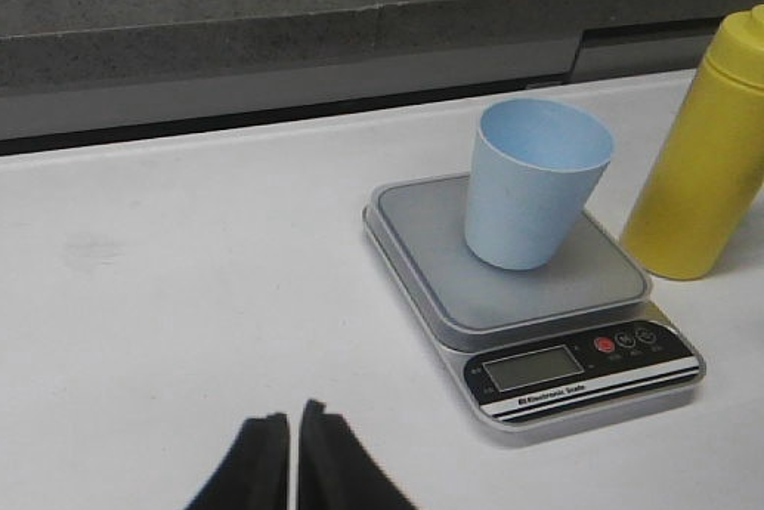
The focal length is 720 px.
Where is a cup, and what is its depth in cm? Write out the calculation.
Location: (543, 154)
Endpoints: (519, 270), (552, 101)
Apparent size = √((552 − 519)² + (270 − 101)²) = 172 px
Physical size ≈ 10.1 cm
Depth = focal length × physical size / apparent size = 720 × 10.1 / 172 = 42.3 cm
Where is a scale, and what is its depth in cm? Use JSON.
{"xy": [565, 339], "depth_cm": 43.1}
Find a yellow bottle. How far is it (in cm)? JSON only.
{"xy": [707, 176], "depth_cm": 47.0}
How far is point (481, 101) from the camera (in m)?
0.67
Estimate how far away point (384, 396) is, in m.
0.42
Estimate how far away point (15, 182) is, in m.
0.55
